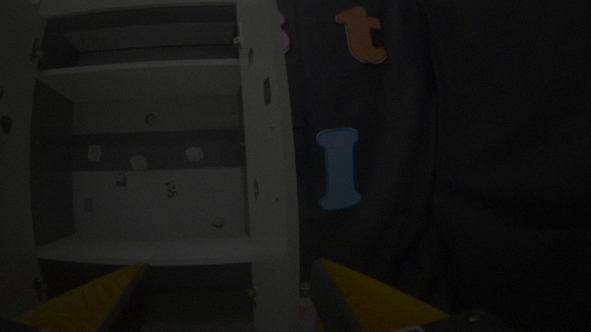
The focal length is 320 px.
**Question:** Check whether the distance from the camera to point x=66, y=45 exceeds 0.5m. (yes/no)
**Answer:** yes

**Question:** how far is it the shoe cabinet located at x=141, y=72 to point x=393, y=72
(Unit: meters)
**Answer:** 0.925m

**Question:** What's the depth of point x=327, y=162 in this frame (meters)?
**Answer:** 1.068m

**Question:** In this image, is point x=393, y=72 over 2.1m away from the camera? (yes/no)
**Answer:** no

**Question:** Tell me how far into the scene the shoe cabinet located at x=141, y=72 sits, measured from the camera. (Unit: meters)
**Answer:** 0.617m

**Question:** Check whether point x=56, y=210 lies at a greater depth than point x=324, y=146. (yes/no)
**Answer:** no

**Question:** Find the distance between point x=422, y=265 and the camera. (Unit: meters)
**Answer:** 1.187m

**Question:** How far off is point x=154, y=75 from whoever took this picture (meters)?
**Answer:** 0.649m

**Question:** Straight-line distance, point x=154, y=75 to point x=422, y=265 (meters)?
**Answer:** 1.266m

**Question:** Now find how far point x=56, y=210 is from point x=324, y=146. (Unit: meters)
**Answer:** 0.876m

